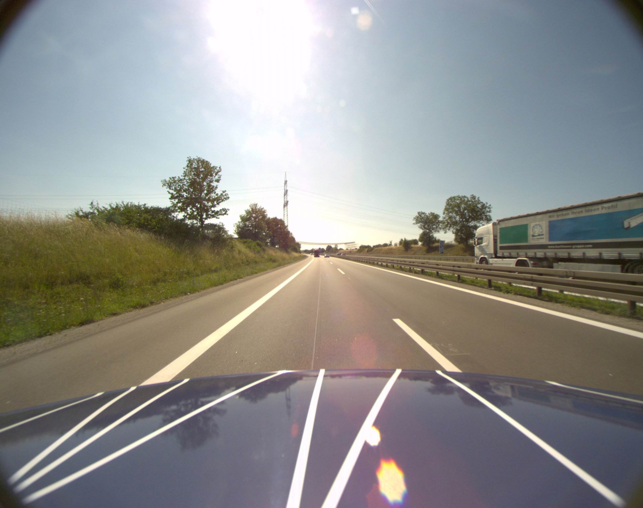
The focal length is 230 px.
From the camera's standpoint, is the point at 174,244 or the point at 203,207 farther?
the point at 203,207

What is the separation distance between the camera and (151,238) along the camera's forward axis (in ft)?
55.2

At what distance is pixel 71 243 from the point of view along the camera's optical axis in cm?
979

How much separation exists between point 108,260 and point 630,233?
76.8 ft

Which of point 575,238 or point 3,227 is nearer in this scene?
point 3,227

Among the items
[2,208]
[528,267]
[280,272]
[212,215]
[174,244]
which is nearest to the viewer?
[2,208]

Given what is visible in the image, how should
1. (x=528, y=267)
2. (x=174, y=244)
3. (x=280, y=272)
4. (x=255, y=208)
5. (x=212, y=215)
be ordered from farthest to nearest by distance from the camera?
1. (x=255, y=208)
2. (x=212, y=215)
3. (x=280, y=272)
4. (x=174, y=244)
5. (x=528, y=267)

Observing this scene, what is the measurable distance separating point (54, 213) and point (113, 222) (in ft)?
9.19

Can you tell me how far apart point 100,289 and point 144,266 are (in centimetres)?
276

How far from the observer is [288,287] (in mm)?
11475

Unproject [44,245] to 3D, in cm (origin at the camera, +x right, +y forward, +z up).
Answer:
(-1085, 881, 42)

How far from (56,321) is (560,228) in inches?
843

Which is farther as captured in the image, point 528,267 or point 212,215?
point 212,215

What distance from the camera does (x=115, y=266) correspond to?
33.7 feet

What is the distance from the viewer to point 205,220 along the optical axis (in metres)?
25.7

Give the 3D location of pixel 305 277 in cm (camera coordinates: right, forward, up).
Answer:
(-123, 1576, -149)

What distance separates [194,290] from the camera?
35.8 ft

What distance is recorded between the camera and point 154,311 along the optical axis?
295 inches

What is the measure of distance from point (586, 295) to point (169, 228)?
24.0 meters

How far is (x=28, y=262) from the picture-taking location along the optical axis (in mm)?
7660

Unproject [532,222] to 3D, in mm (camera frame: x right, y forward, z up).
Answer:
(13482, 14502, 2198)

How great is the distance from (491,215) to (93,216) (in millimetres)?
47840

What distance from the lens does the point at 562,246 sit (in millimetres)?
12738
